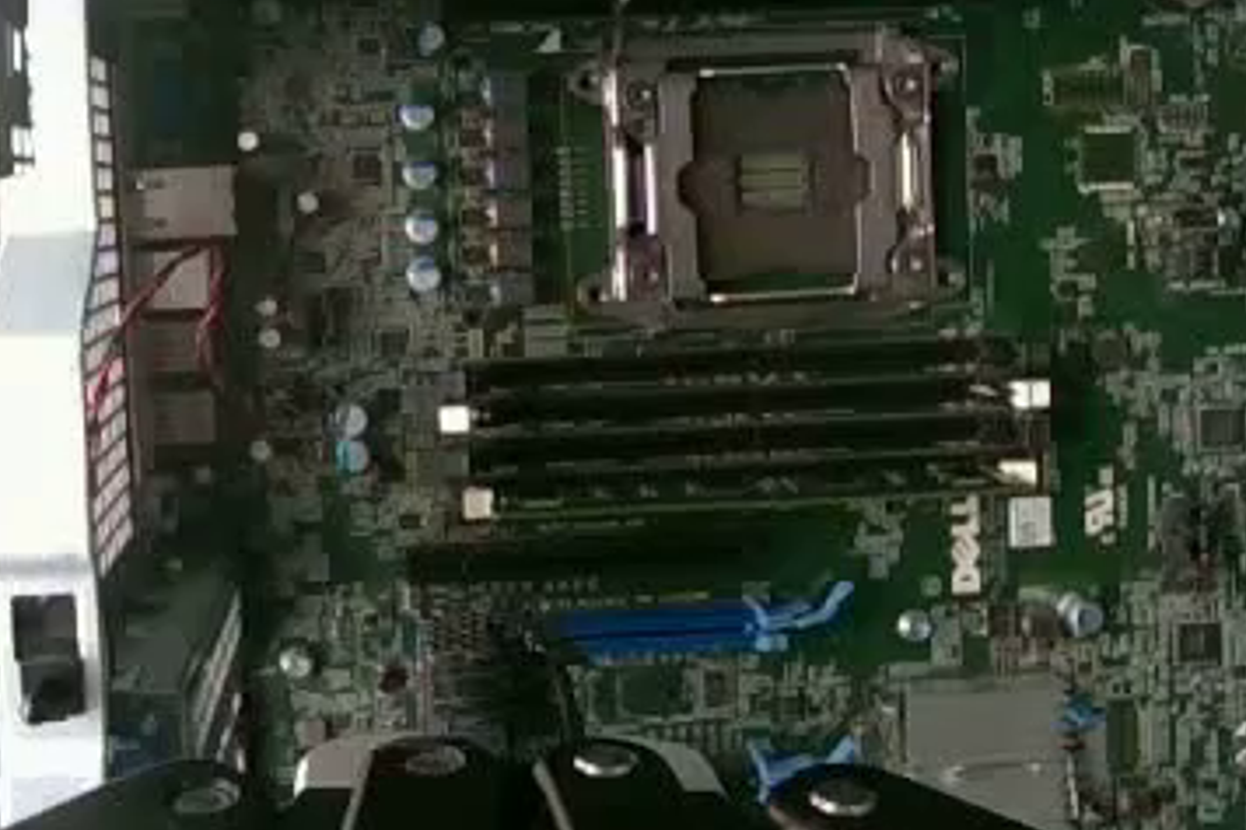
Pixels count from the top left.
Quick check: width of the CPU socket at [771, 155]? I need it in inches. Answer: I'd say 3.3in.
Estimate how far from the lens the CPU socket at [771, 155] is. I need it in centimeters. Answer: I'd estimate 36.0cm.
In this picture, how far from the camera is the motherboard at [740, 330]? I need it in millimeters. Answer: It's 361mm away.
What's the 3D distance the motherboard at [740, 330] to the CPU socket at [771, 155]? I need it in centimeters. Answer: Straight line: 4.6cm.
